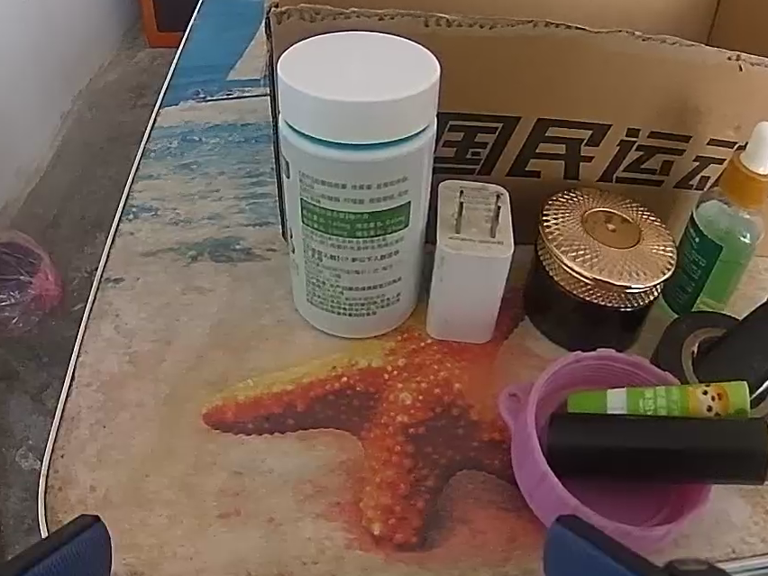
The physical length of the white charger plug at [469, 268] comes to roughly 6.3 centimeters.
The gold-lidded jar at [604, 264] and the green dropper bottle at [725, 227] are 5.9 centimeters apart.
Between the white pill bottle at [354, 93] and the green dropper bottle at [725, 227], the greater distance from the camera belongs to the green dropper bottle.
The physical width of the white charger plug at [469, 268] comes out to 2.7 centimeters.
